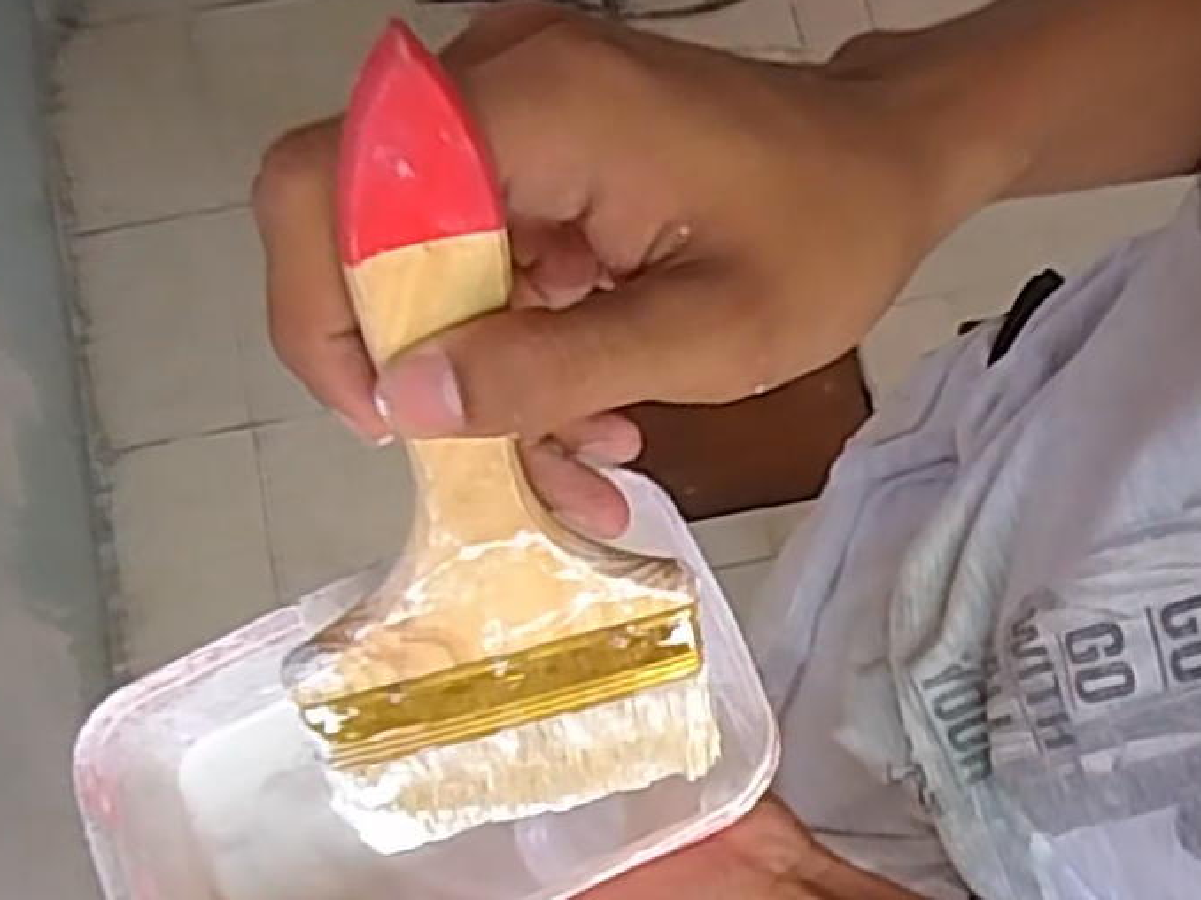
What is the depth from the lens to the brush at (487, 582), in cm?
26.2
